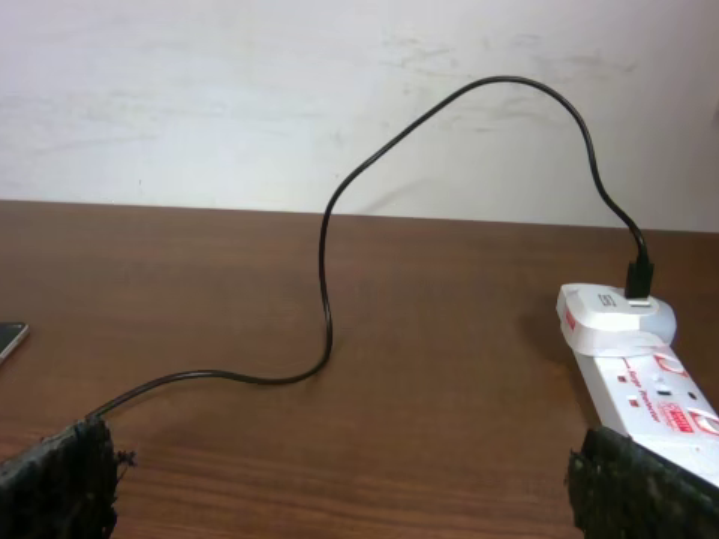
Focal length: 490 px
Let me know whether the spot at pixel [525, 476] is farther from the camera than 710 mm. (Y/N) N
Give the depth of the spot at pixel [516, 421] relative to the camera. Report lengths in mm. 327 mm
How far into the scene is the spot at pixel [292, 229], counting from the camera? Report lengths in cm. 58.8 cm
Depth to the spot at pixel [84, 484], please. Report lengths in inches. 3.3 in
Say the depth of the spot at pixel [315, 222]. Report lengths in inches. 23.9 in
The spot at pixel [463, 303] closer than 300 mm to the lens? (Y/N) N
